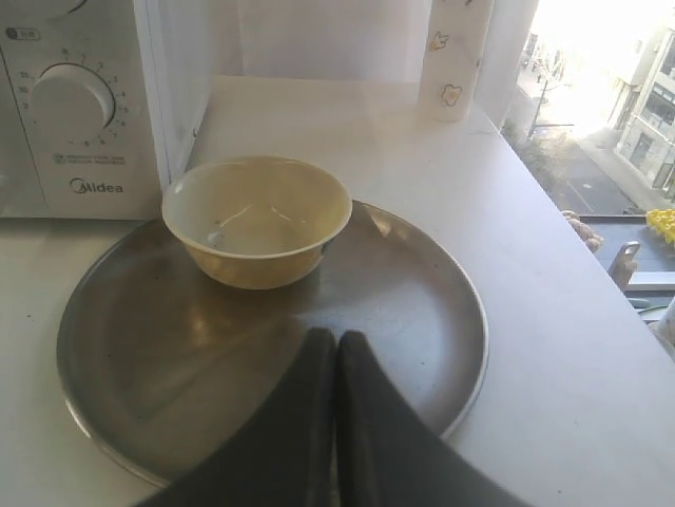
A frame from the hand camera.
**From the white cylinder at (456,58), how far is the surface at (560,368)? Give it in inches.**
15.5 inches.

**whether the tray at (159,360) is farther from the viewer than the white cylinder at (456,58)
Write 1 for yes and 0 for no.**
0

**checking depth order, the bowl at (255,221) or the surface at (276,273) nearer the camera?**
The surface at (276,273).

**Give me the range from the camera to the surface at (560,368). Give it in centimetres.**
34.2 centimetres.

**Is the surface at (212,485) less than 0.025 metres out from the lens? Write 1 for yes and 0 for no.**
0

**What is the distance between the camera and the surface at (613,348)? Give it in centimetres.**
36.0 centimetres.

